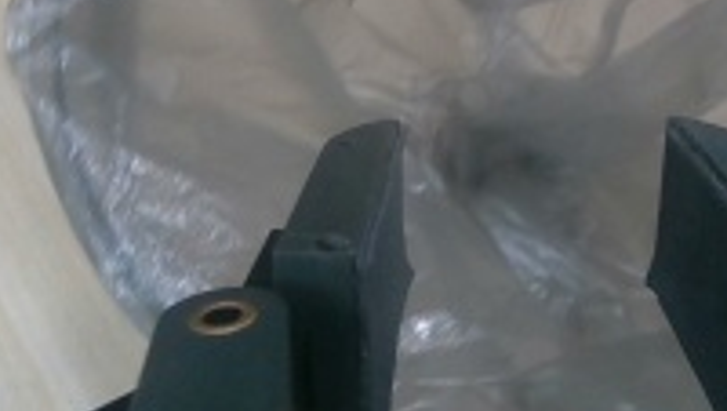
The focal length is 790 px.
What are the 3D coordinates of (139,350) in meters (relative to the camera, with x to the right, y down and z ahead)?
(-0.070, 0.046, 0.269)

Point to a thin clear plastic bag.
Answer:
(565, 16)

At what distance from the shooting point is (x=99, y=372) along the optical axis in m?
0.268

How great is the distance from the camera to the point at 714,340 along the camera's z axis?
0.266ft

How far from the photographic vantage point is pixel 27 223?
28.9cm

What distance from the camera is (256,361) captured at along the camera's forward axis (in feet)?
0.216

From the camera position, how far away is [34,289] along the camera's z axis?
0.281 meters

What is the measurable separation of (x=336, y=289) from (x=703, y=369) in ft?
0.136

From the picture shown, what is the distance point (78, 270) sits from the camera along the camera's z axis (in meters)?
0.281

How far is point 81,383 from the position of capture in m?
0.267

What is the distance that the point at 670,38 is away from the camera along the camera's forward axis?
0.564 feet

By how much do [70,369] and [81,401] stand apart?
0.037 feet

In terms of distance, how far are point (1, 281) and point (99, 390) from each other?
0.173 ft

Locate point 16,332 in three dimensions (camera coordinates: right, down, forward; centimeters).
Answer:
(-11.1, 4.0, 27.6)
